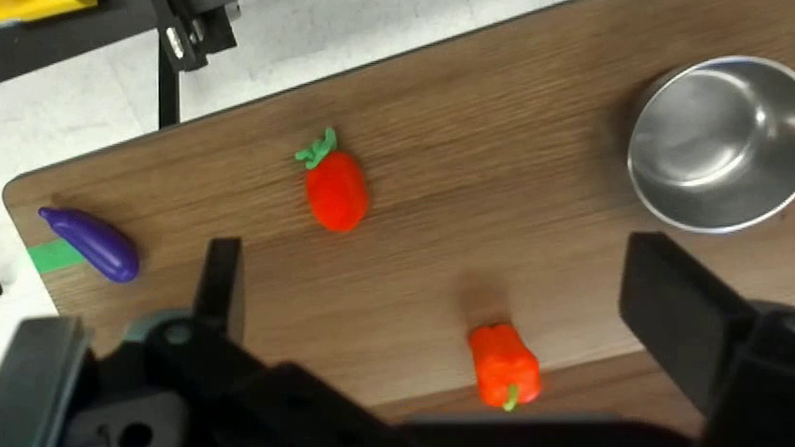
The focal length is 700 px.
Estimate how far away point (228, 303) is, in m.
0.126
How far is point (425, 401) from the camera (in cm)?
60.8
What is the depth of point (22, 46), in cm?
49.2
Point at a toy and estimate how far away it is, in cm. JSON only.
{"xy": [337, 198], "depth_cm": 47.9}
